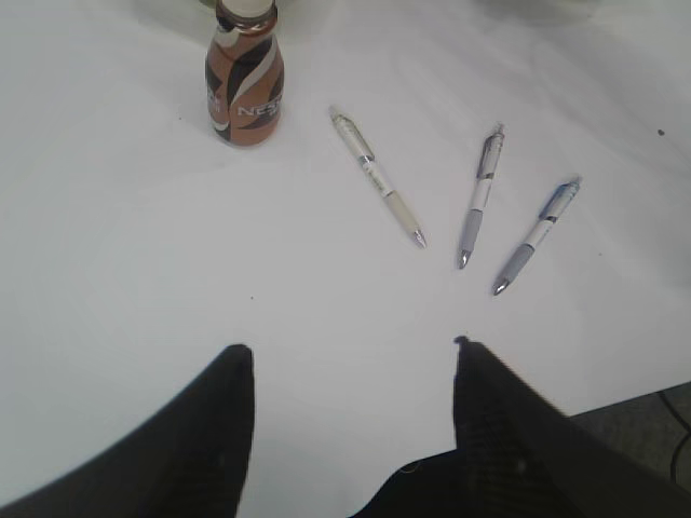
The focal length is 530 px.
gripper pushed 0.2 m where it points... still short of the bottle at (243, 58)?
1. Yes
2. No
1. Yes
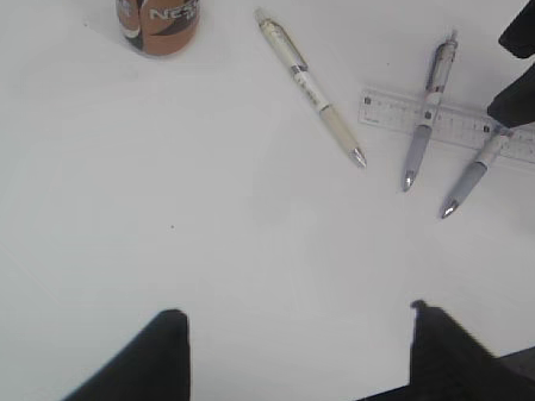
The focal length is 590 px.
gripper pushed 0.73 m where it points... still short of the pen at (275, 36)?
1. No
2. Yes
1. No
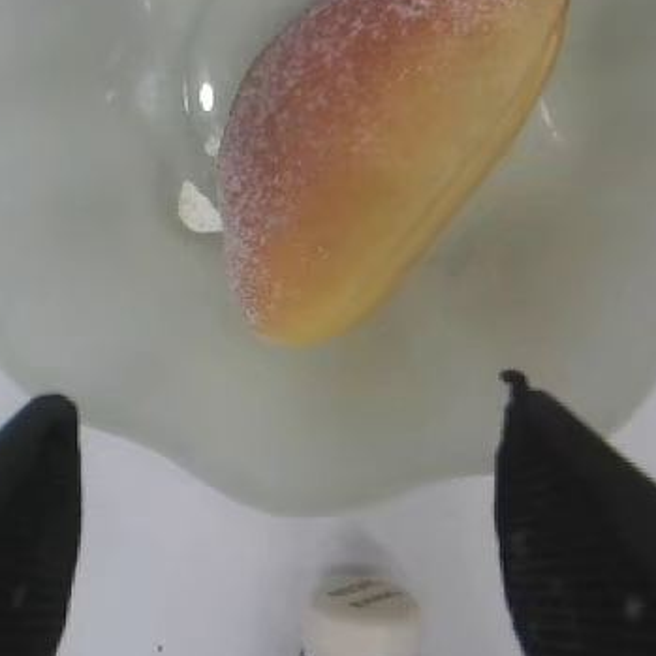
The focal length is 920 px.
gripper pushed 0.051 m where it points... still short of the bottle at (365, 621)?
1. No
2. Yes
2. Yes
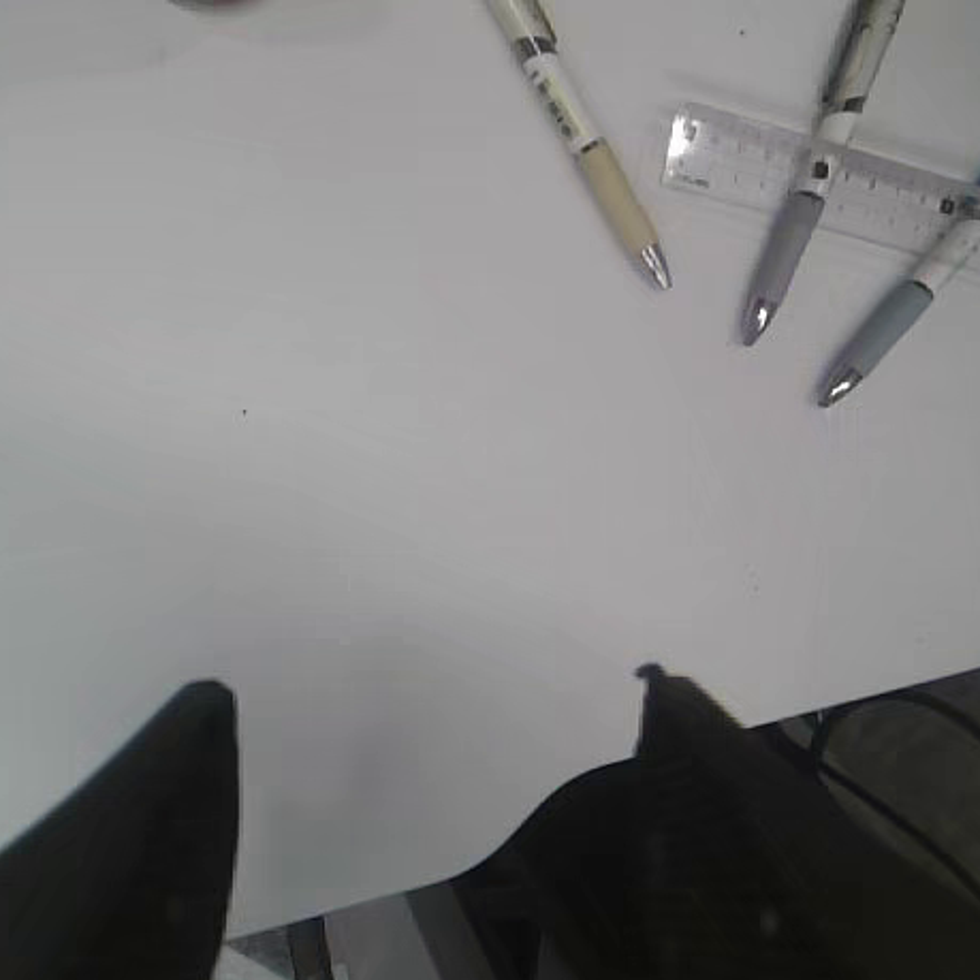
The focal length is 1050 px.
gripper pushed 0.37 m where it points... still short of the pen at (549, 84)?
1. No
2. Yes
1. No
